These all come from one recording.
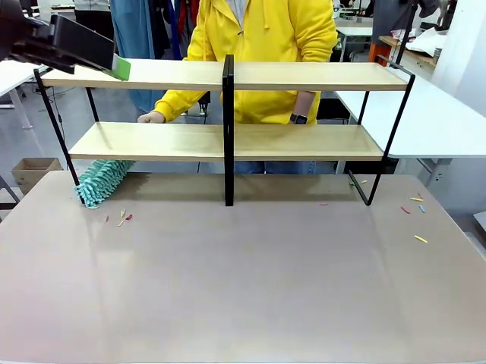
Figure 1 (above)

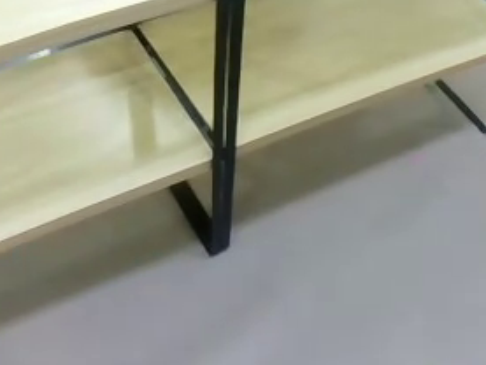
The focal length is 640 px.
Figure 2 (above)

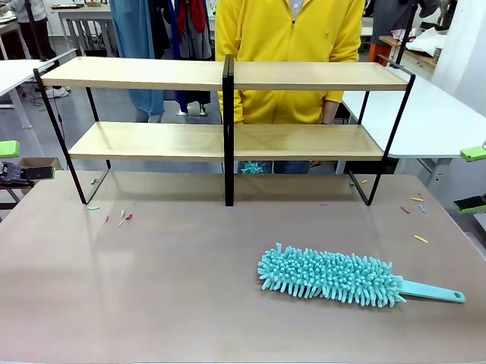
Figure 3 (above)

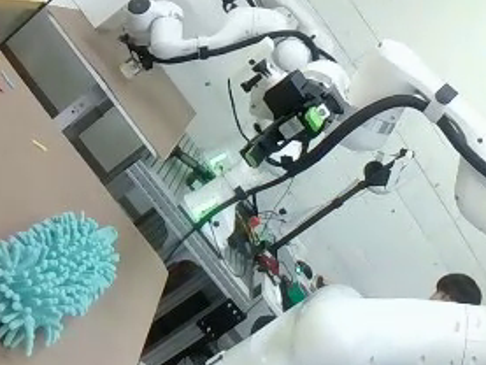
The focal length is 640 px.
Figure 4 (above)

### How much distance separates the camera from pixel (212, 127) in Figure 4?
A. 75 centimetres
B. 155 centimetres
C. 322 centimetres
C

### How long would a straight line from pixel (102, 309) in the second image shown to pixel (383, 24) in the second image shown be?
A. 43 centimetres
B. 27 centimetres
A

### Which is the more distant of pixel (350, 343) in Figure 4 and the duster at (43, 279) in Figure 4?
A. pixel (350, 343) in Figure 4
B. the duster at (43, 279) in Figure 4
A

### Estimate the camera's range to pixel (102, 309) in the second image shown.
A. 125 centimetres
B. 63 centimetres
B

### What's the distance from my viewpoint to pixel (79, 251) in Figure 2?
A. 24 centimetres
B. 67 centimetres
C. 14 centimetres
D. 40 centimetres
B

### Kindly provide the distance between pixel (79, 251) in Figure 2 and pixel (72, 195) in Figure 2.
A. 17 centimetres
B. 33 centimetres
A

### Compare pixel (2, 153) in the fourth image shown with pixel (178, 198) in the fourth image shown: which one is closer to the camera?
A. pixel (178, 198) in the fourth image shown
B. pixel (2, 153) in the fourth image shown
B

